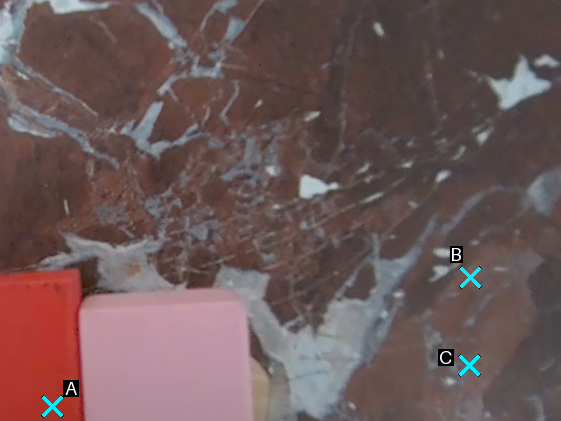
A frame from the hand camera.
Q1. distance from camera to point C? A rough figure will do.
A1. 5 in

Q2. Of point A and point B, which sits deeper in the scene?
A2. Point B

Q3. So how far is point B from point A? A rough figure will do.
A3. 4 in

